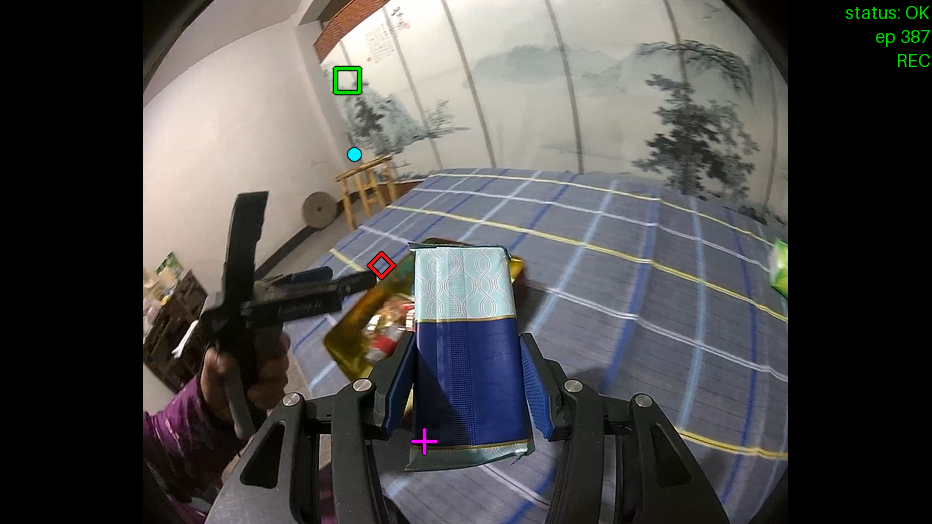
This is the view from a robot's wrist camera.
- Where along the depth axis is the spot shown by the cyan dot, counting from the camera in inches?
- 109.4 inches, roughly.
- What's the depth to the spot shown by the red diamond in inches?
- 18.5 inches, roughly.
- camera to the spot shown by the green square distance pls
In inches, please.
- Approximately 53.9 inches.
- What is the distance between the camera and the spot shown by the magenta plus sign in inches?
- I'd say 3.3 inches.
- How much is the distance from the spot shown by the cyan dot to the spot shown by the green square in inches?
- approx 59.4 inches
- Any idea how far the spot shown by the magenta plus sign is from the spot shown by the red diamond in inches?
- Looks like 16.6 inches.
